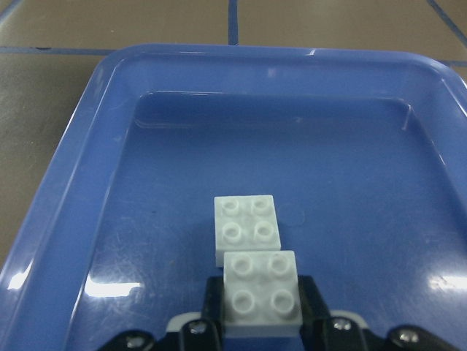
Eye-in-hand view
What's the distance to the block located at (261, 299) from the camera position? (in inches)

About 5.5 in.

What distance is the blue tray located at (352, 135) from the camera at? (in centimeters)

About 24.6 cm.

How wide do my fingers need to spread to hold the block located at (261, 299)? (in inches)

About 1.2 in.

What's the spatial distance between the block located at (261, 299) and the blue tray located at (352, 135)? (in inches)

About 6.0 in.

